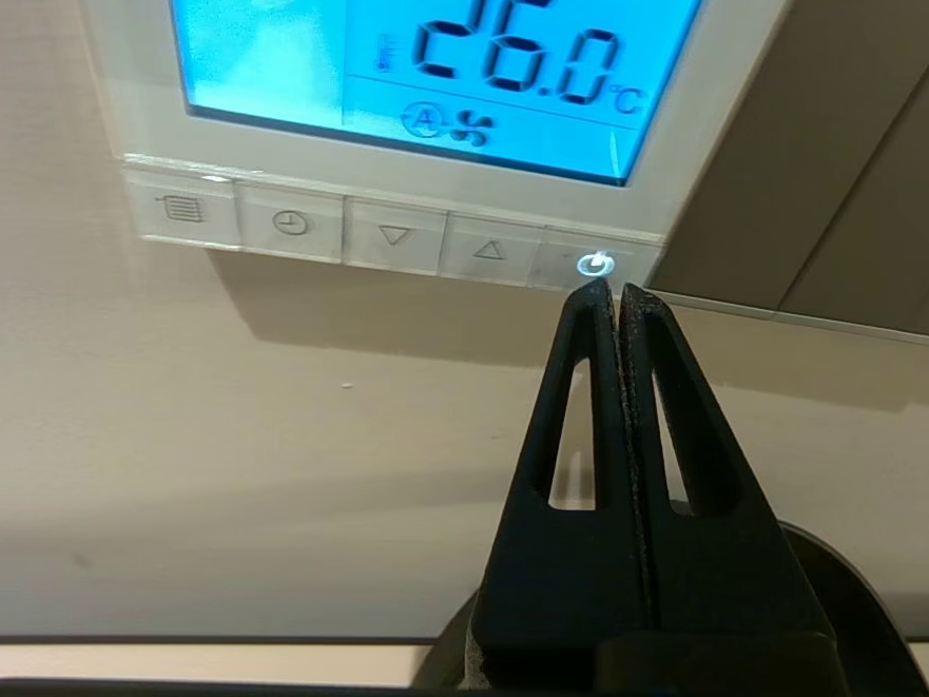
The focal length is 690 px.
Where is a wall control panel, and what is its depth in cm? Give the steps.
Position in the image: (695, 127)
Edges: (107, 113), (732, 113)
Apparent size = 732 − 107 = 625 px
Physical size ≈ 8.8 cm
Distance = focal length × physical size / apparent size = 690 × 8.8 / 625 = 9.7 cm
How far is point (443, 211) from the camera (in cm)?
10.9
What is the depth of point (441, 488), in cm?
21.1
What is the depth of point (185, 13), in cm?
8.4
